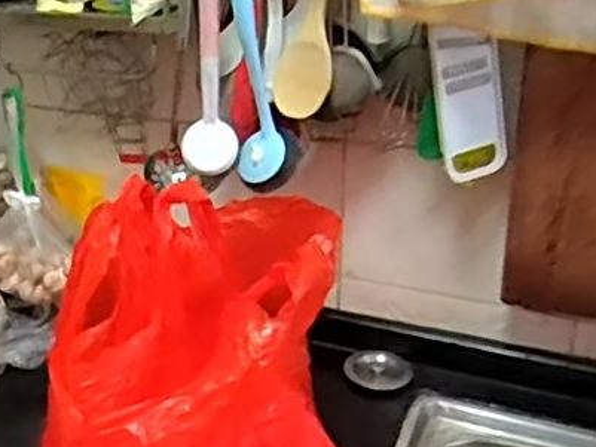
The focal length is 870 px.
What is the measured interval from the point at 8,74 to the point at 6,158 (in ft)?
0.400

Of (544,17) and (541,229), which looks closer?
(544,17)

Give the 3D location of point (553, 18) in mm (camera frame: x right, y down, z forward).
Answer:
(260, -213, 953)

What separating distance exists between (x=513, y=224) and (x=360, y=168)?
0.707ft

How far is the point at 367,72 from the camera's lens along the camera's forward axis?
105.9cm

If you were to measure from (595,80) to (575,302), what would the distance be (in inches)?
11.50

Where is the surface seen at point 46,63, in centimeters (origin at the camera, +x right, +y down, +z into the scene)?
(-37.1, -23.8, 124.4)

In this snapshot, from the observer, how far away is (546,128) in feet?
3.499

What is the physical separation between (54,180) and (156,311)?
0.556 m

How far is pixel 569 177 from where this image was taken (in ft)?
3.541

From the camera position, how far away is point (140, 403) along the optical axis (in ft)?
2.575

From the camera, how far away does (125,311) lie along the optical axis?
2.698ft

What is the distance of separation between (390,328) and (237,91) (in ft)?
1.454

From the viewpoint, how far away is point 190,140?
3.537 ft

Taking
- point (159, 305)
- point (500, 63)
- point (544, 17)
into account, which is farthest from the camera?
point (500, 63)

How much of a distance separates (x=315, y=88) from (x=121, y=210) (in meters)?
0.352

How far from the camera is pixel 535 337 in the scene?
124.7 cm

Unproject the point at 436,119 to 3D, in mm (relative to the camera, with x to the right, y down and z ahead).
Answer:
(161, -124, 1075)

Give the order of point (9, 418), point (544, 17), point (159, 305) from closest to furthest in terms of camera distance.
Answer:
point (159, 305) → point (544, 17) → point (9, 418)

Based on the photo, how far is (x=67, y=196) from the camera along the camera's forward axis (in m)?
1.302

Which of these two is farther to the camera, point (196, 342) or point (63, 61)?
point (63, 61)

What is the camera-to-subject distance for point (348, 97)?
1077mm
